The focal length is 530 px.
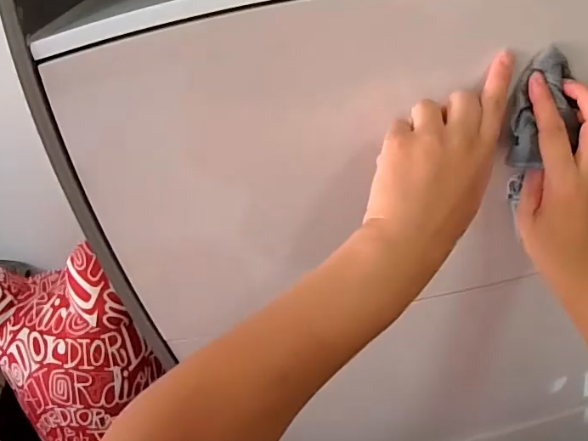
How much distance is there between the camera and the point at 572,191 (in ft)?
1.075

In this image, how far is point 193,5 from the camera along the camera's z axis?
1.002 ft

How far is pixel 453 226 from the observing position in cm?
31.2

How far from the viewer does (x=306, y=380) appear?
283 mm

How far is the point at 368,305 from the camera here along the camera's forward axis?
0.290 meters

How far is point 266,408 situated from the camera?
0.904 feet

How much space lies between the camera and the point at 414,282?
0.999ft

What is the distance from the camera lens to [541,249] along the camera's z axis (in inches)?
14.10

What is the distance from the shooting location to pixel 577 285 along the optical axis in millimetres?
340
